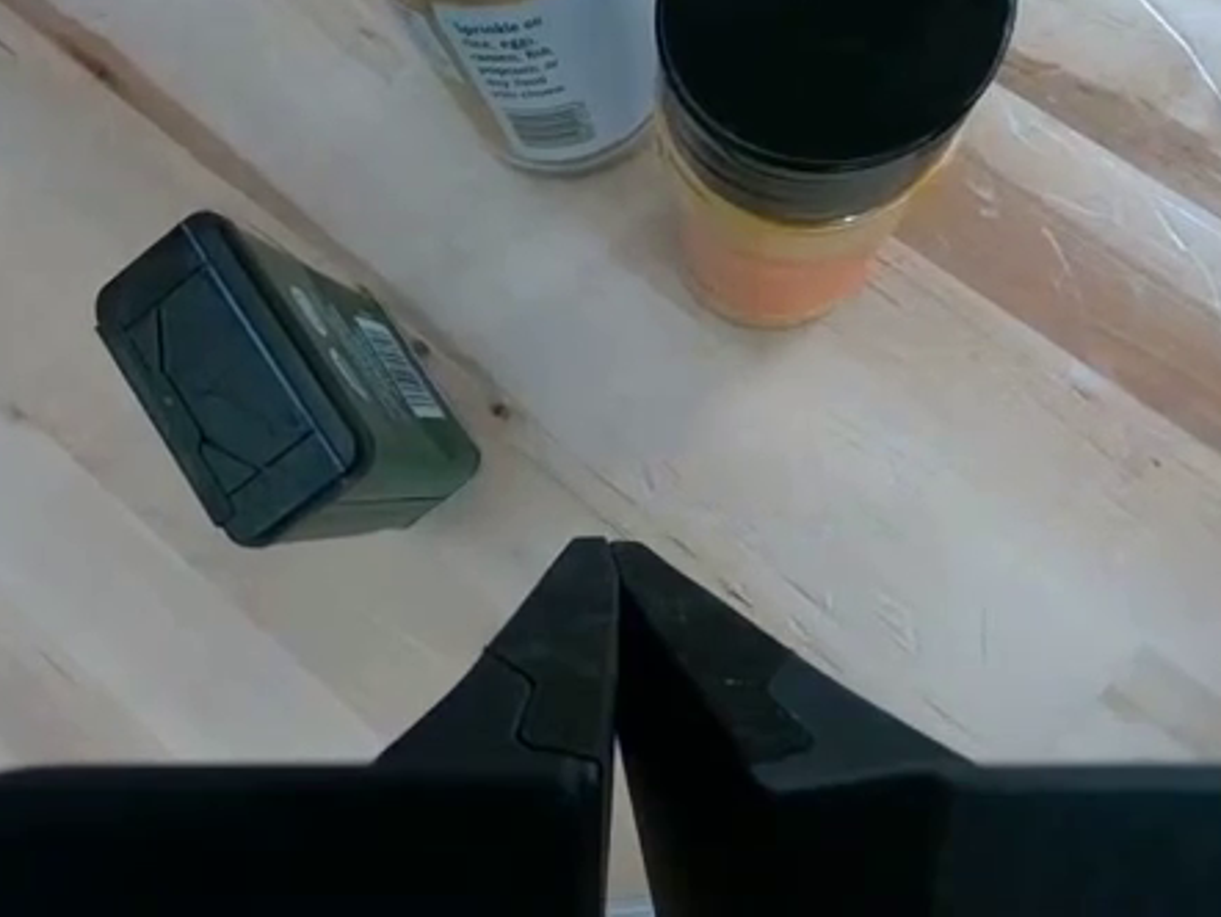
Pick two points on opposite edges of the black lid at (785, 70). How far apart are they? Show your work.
Physical size ~ 4.0 cm
Opposite edges: (667, 70), (995, 70)
Size in the image = 995 - 667 = 328 px
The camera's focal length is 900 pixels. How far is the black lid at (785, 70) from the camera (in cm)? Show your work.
Depth = focal length * physical size / size in the image = 900 * 4.0 / 328 = 11.0 cm
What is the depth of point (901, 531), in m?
0.212
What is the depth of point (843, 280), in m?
0.183
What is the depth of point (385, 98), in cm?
24.4
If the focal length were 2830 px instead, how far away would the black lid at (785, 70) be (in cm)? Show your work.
Depth = focal length * physical size / size in the image = 2830 * 4.0 / 328 = 34.5 cm
